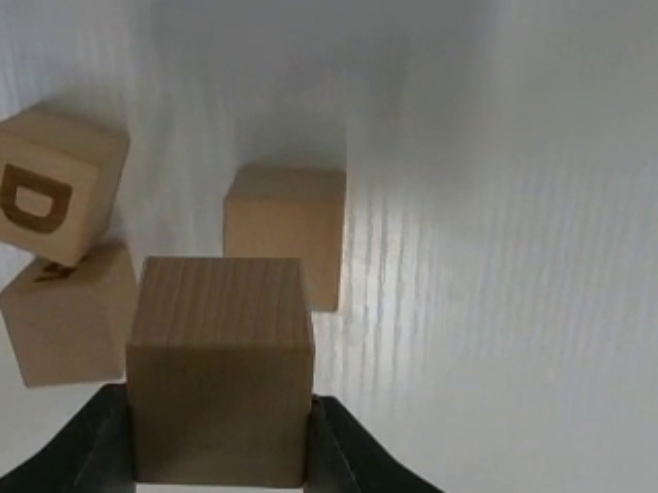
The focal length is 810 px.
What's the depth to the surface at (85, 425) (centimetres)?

11.8 centimeters

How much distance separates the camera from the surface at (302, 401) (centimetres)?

13.0 centimeters

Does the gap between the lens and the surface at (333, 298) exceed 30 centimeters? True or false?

false

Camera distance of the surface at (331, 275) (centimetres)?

20.5 centimeters

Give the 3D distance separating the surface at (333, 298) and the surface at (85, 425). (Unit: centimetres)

9.8 centimeters

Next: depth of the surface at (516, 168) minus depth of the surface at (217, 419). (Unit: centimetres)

9.3 centimeters

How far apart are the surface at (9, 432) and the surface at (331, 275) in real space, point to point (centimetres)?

13.3 centimeters

